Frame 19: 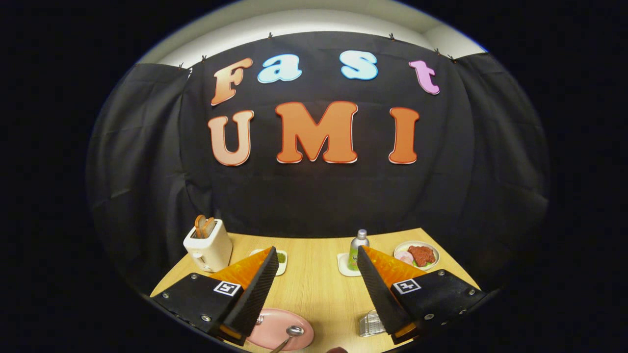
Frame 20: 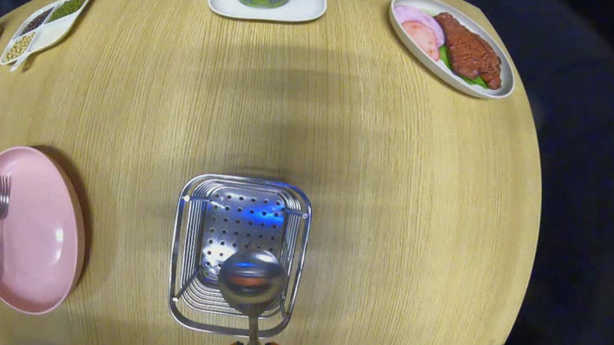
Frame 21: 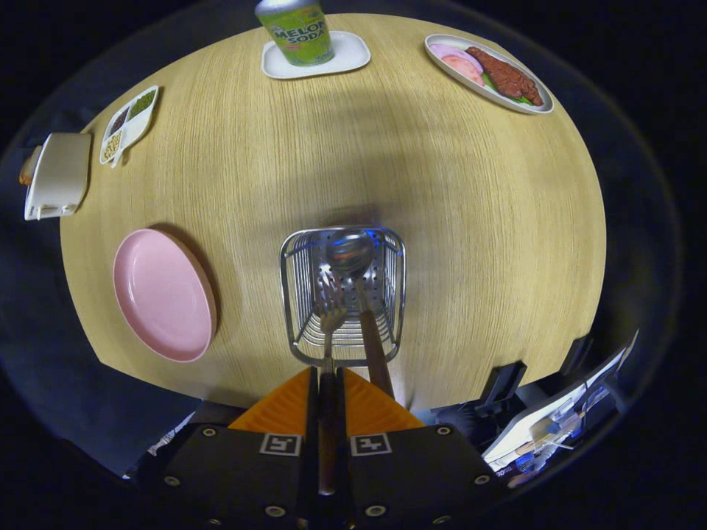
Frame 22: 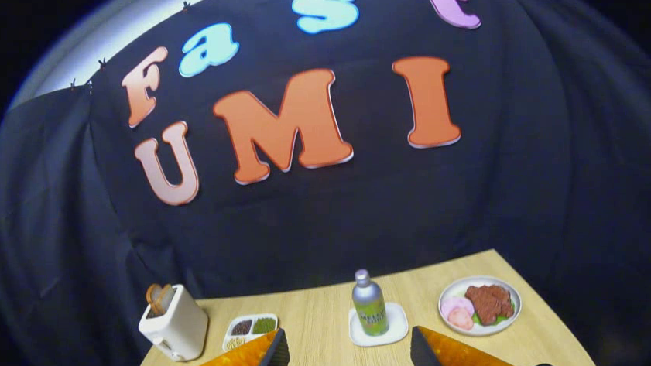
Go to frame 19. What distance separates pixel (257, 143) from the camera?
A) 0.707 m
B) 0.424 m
A)
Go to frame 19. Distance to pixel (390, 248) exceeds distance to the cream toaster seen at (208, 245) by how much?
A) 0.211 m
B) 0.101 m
A)
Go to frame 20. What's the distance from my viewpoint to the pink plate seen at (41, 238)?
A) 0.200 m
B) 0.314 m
A)
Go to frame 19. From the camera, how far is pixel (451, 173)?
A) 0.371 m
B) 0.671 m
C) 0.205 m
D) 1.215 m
B)
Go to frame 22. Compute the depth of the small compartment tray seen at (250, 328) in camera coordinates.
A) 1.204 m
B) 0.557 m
B)
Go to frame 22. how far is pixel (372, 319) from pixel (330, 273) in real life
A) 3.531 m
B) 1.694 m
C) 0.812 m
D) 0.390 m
D)
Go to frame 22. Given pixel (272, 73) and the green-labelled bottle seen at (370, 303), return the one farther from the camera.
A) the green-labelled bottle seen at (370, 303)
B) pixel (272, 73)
B)
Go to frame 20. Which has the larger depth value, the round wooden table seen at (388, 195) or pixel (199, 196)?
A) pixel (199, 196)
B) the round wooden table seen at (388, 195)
B)
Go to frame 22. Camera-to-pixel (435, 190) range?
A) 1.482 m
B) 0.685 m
B)
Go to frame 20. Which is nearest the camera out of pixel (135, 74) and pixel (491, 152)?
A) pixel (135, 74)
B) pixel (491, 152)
A)
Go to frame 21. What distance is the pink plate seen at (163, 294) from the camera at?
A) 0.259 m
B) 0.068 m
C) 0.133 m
A)
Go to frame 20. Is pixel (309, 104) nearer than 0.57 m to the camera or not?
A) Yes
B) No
A)
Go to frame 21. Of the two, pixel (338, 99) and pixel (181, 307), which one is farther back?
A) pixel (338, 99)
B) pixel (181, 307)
B)
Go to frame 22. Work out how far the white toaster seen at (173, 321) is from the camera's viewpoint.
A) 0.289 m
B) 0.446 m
B)
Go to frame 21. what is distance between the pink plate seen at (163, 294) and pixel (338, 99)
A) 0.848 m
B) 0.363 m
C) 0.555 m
B)
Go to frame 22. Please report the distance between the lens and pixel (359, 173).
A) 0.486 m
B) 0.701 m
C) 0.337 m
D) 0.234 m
B)
